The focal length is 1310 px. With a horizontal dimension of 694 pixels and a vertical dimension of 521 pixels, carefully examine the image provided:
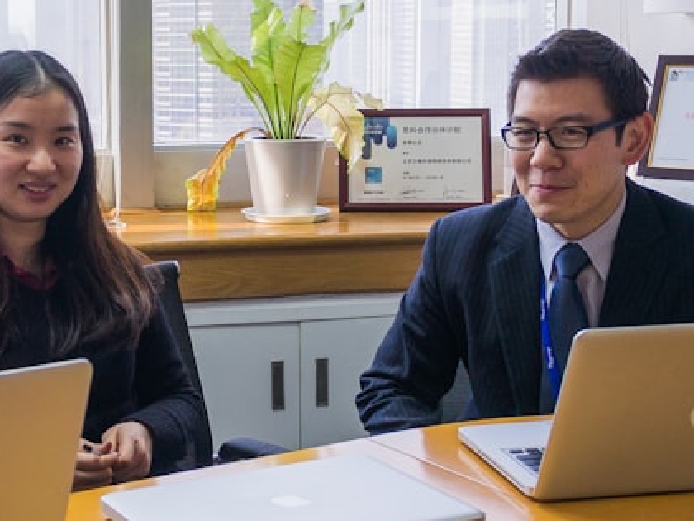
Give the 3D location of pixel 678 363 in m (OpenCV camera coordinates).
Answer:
(0.36, 0.11, 1.48)

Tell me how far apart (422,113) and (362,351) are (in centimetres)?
63

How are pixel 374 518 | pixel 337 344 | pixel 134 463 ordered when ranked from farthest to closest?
1. pixel 337 344
2. pixel 134 463
3. pixel 374 518

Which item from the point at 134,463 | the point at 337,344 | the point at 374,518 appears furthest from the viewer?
the point at 337,344

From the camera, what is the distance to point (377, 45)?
3311 mm

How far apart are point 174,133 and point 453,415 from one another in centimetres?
119

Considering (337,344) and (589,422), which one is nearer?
(589,422)

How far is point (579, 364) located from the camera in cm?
144

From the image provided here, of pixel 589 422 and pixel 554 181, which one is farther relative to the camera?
pixel 554 181

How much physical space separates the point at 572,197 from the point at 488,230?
16 centimetres

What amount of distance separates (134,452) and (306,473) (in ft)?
1.40

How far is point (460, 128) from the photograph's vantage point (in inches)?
124

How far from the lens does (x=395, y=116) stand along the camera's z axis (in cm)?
311

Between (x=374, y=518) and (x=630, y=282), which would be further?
(x=630, y=282)

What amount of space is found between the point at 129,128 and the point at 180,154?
15cm

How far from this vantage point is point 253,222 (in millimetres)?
2909

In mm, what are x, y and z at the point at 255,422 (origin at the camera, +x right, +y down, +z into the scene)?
(-195, 340, 2768)

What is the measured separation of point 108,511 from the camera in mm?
1476

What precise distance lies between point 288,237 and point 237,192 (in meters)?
0.48

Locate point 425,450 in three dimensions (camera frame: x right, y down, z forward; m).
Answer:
(0.10, 0.25, 1.76)

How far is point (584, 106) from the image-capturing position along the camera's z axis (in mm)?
2096

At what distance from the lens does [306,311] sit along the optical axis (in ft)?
9.10

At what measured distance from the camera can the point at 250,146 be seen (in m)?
2.93
